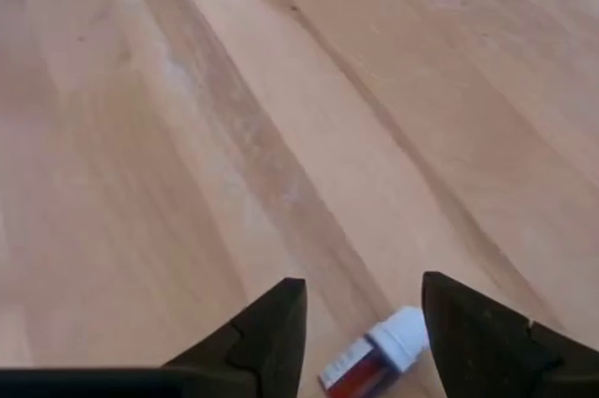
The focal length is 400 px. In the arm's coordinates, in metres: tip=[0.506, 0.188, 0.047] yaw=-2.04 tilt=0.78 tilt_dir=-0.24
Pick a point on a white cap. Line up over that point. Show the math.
White cap: at (397, 334)
Where the gripper would land: (381, 312)
Gap right in the image: about 0.006 m
Gap up in the image: about -0.010 m
Image right, in the arm's axes = (cos(yaw), sin(yaw)) = (cos(-2.04), sin(-2.04)) = (-0.452, -0.892)
Image up, in the arm's axes = (-sin(yaw), cos(yaw)) = (0.892, -0.452)
Move = gap right * image right + gap up * image up = 0.006 * (-0.452, -0.892) + (-0.010) * (0.892, -0.452) = (-0.012, -0.001) m
New position = tip + move = (0.506, 0.188) + (-0.012, -0.001) = (0.494, 0.187) m
Length of the move = sqrt((-0.012)^2 + (-0.001)^2) = 0.012 m
Lined up to begin with (within 0.02 m)? 0.012 < 0.02, so yes
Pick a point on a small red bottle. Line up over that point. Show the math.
Small red bottle: at (379, 357)
Where the gripper would land: (381, 312)
Gap right in the image: about 0.000 m
Gap up in the image: about -0.018 m
Image right, in the arm's axes = (cos(yaw), sin(yaw)) = (cos(-2.04), sin(-2.04)) = (-0.452, -0.892)
Image up, in the arm's axes = (-sin(yaw), cos(yaw)) = (0.892, -0.452)
Move = gap right * image right + gap up * image up = 0.000 * (-0.452, -0.892) + (-0.018) * (0.892, -0.452) = (-0.016, 0.008) m
New position = tip + move = (0.506, 0.188) + (-0.016, 0.008) = (0.490, 0.196) m
Length of the move = sqrt((-0.016)^2 + 0.008^2) = 0.018 m
Lined up to begin with (within 0.02 m)? 0.018 < 0.02, so yes
